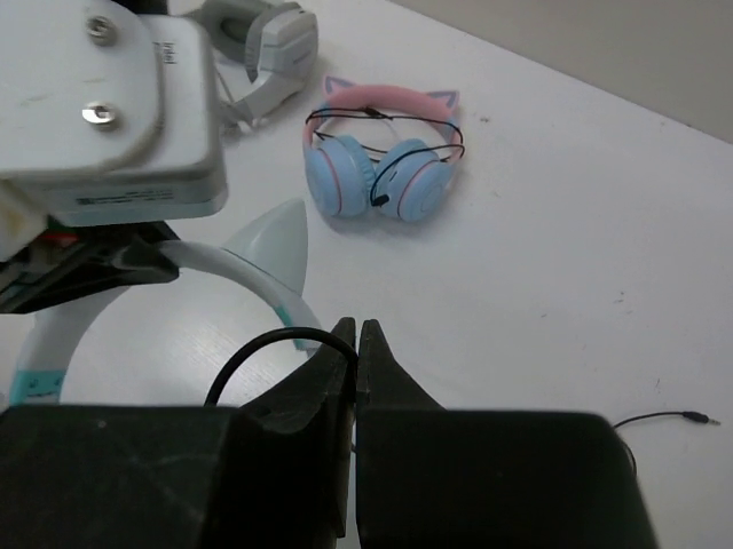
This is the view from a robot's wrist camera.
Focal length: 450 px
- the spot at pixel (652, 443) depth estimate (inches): 15
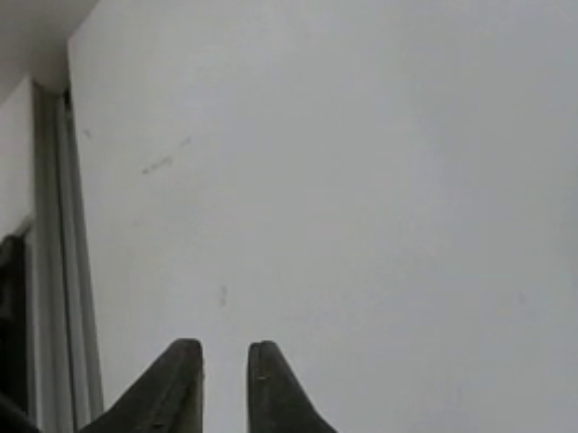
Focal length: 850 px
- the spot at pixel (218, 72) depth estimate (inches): 18
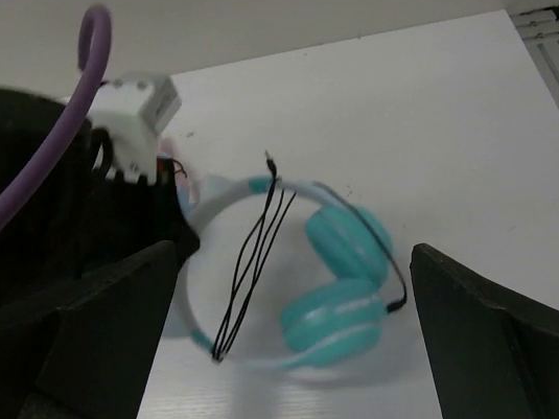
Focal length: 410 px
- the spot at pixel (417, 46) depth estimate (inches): 25
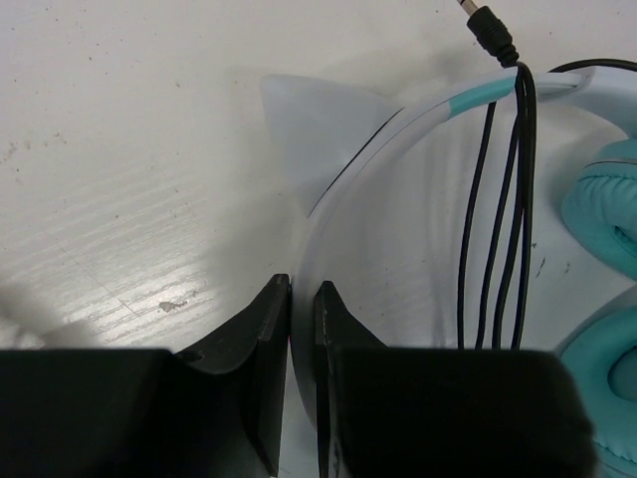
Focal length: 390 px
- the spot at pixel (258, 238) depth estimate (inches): 7
